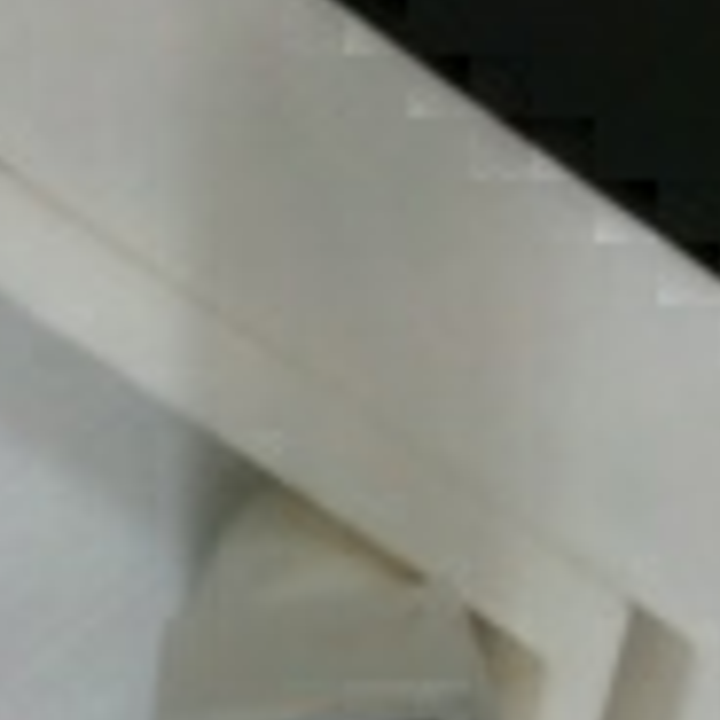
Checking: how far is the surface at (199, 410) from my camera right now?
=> approx. 12.6 cm
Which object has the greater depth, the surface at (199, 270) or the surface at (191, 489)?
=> the surface at (191, 489)
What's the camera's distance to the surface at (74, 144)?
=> approx. 12.2 cm
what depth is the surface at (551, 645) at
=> approx. 13.1 cm
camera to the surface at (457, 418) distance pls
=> approx. 12.8 cm
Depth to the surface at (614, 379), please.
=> approx. 12.9 cm
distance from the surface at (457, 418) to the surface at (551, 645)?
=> approx. 1.7 cm
